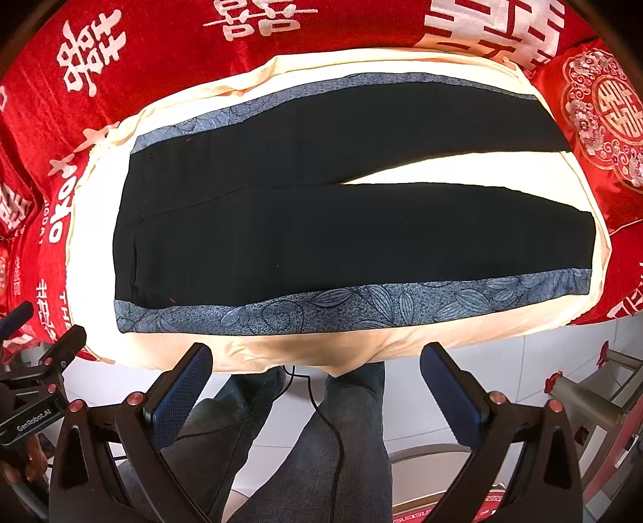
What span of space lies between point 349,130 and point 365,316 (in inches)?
8.72

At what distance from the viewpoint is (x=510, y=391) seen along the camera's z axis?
0.67 meters

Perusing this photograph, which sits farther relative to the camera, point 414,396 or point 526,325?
point 414,396

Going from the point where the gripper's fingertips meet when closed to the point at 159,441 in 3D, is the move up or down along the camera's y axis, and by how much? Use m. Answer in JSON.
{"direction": "down", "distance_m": 0.022}

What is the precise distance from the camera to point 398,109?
26.5 centimetres

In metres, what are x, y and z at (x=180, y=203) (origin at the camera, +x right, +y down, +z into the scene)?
(-0.182, -0.091, 0.291)

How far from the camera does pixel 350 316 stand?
26.4 cm

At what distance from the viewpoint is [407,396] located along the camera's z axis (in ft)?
2.42

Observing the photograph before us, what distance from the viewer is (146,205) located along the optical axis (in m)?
0.29

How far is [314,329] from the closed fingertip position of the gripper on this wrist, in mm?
144

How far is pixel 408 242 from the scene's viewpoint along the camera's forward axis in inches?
9.94

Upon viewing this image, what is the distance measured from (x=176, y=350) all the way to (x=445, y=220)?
1.292 ft

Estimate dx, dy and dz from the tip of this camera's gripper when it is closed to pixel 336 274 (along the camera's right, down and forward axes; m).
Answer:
(0.020, -0.034, 0.131)

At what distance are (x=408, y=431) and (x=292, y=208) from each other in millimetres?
878

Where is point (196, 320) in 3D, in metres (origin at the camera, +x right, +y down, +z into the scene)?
(-0.144, 0.058, 0.272)

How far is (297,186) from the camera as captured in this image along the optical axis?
0.27m

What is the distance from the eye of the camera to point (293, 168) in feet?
0.91

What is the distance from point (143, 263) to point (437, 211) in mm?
378

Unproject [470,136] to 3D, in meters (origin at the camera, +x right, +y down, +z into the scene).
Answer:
(0.207, -0.182, 0.252)

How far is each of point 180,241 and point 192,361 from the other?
0.772 feet

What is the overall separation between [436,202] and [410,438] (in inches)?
34.36

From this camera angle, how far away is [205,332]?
0.929ft

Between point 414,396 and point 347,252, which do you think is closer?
point 347,252

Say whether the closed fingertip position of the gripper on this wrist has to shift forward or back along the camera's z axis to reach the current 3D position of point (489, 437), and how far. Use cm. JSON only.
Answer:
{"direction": "back", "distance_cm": 8.2}
